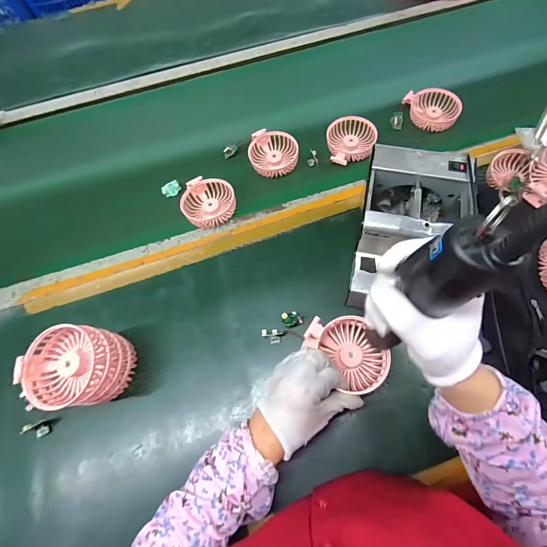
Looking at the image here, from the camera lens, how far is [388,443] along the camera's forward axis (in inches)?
16.47

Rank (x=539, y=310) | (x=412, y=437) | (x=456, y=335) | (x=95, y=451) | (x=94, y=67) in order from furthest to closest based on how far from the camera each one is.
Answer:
(x=94, y=67) > (x=95, y=451) > (x=412, y=437) > (x=539, y=310) > (x=456, y=335)

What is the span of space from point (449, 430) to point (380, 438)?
14.2 cm

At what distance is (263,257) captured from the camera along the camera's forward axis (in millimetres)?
514

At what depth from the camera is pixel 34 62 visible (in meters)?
0.812

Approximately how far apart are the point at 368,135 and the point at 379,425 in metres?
0.457

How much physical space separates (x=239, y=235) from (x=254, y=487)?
33.5 cm

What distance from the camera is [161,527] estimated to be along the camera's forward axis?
13.87 inches

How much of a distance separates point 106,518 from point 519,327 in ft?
1.752

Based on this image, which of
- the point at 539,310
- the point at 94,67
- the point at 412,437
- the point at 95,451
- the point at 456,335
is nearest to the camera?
the point at 456,335

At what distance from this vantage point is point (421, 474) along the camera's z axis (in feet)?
1.323

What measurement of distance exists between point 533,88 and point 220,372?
33.79 inches

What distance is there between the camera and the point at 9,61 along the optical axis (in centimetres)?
81.9

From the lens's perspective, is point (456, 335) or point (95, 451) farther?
point (95, 451)

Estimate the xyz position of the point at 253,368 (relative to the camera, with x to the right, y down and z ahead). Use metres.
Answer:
(-0.024, 0.125, 0.460)

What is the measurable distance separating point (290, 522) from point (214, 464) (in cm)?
9.7

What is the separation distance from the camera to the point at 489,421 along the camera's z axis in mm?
259

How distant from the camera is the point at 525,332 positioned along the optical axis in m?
0.373

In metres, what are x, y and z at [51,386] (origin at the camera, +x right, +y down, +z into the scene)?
(-0.266, 0.133, 0.437)

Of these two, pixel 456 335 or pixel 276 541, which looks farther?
pixel 276 541

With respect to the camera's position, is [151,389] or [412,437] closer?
[412,437]

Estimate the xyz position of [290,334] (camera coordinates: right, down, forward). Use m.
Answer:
(0.027, 0.082, 0.472)

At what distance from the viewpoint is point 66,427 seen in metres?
0.475
